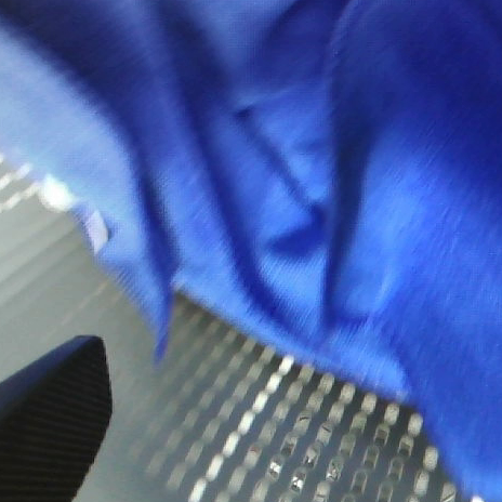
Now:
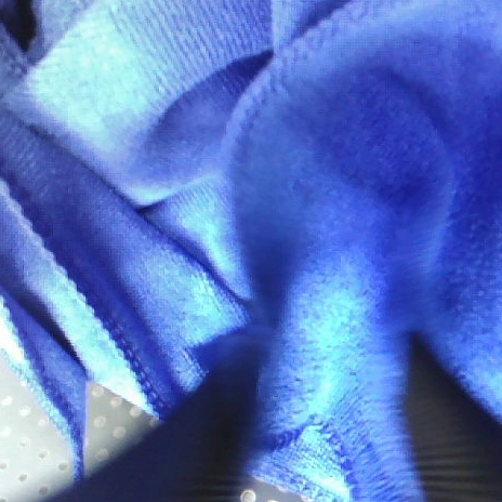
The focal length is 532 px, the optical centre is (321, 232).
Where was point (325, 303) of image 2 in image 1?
[387, 187]
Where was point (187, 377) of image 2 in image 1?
[260, 257]
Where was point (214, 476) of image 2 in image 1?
on the gripper
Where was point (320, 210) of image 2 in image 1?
[389, 107]
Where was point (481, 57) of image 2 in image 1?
out of view
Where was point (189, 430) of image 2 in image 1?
on the gripper
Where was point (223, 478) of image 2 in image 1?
on the gripper
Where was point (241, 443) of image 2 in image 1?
on the gripper
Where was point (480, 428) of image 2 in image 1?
on the gripper
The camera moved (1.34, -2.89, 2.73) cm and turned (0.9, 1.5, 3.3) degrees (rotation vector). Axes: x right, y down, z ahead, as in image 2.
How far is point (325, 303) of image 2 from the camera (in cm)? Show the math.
Same point in image 1: (387, 187)
Lens distortion: small
Corrected for the turn = (387, 187) rotated by (-0.9, -1.5, -3.3) degrees = (370, 192)
Disparity in y = 192 - 303 = -111 px
Pixels from centre = 192 - 232 = -40 px
Depth = (focal length * move down - pixels from centre * move ahead) / disparity = (532 * (-2.89) - (-40) * 2.73) / (-111) = (-1537.48 - (-109.2)) / (-111) = -1428.28 / (-111) = 12.9 cm
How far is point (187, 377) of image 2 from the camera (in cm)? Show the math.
Same point in image 1: (260, 257)
Lens distortion: small
Corrected for the turn = (260, 257) rotated by (-0.9, -1.5, -3.3) degrees = (248, 269)
Disparity in y = 269 - 377 = -108 px
Pixels from centre = 269 - 232 = 37 px
Depth = (focal length * move down - pixels from centre * move ahead) / disparity = (532 * (-2.89) - 37 * 2.73) / (-108) = (-1537.48 - 101.01) / (-108) = -1638.49 / (-108) = 15.2 cm
